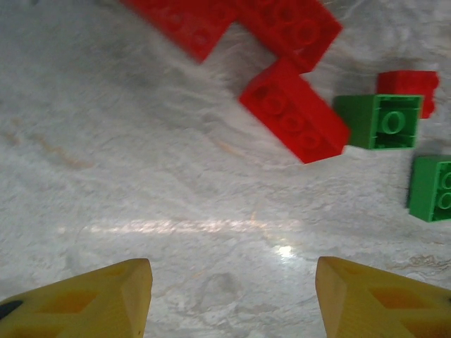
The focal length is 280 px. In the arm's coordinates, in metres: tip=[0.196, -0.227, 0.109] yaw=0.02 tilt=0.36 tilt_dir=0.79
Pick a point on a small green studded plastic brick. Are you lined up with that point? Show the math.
Small green studded plastic brick: at (382, 121)
Spot straight below the gripper: (194, 194)
Gap right in the image: about 0.105 m
Gap up in the image: about 0.048 m
Image right, in the arm's axes = (cos(yaw), sin(yaw)) = (cos(0.02), sin(0.02)) = (1.000, 0.020)
Image up, in the arm's axes = (-sin(yaw), cos(yaw)) = (-0.020, 1.000)
Move = gap right * image right + gap up * image up = 0.105 * (1.000, 0.020) + 0.048 * (-0.020, 1.000) = (0.104, 0.050) m
Target = tip + move = (0.196, -0.227) + (0.104, 0.050) = (0.300, -0.177) m
Length of the move = sqrt(0.104^2 + 0.050^2) = 0.115 m
Lined up (within 0.02 m)? 0.115 >= 0.02, so no
